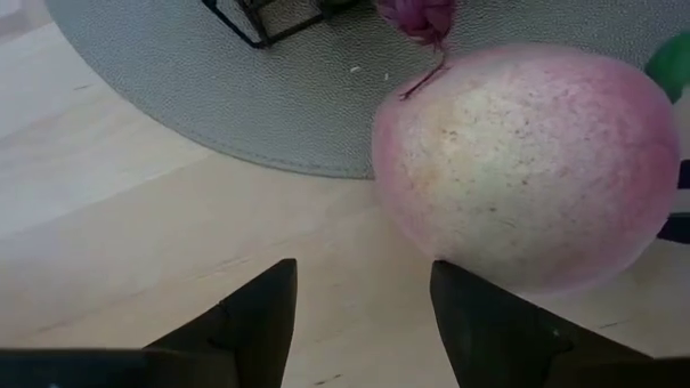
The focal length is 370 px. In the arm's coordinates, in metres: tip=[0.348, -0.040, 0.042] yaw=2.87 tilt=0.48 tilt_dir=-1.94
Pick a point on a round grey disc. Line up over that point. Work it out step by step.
Round grey disc: at (245, 103)
Spot straight below the gripper: (348, 267)
Gap right in the picture ≈ -0.043 m
Gap up in the picture ≈ 0.068 m
Picture right, in the arm's axes = (cos(yaw), sin(yaw)) = (cos(2.87), sin(2.87)) = (-0.963, 0.268)
Picture up, in the arm's axes = (-sin(yaw), cos(yaw)) = (-0.268, -0.963)
Move = gap right × picture right + gap up × picture up = -0.043 × (-0.963, 0.268) + 0.068 × (-0.268, -0.963) = (0.023, -0.077) m
Target = tip + move = (0.348, -0.040) + (0.023, -0.077) = (0.371, -0.117) m
Distance to move = √(0.023² + (-0.077)²) = 0.080 m
Already lined up (within 0.02 m)? 0.080 ≥ 0.02, so no
